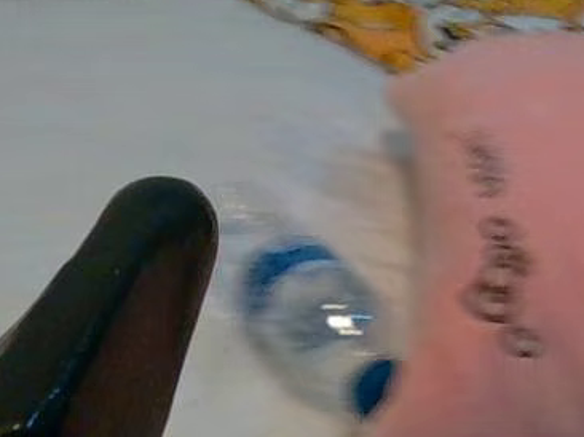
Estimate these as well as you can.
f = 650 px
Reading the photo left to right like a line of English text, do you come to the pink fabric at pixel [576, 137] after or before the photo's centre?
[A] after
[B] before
A
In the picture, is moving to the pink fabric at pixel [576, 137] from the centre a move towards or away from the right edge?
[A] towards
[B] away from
A
